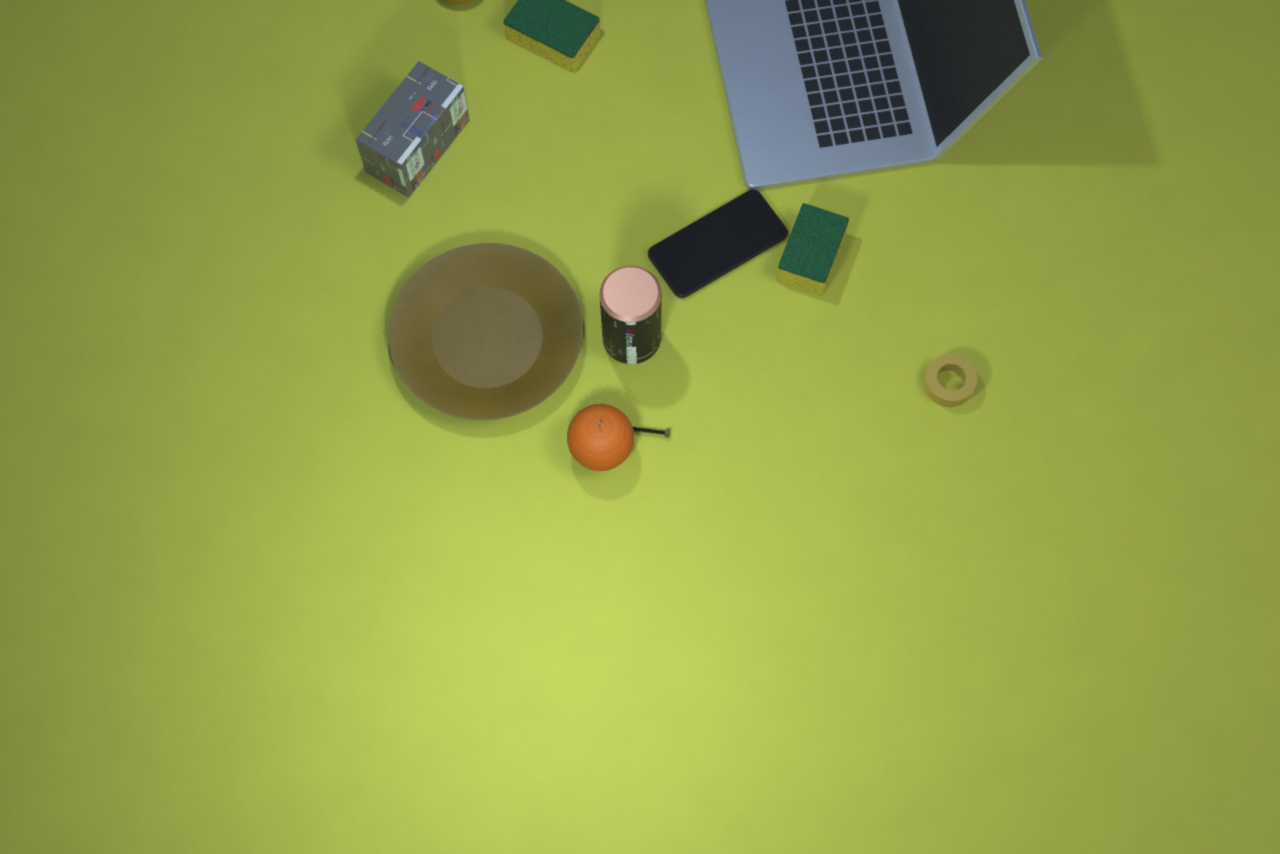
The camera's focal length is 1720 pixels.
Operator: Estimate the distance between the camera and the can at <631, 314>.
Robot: Estimated at 181cm.
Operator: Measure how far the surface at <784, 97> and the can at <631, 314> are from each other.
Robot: 39cm
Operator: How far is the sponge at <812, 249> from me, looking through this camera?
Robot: 193cm from the camera.
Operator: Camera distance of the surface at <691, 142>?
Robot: Looks like 202cm.
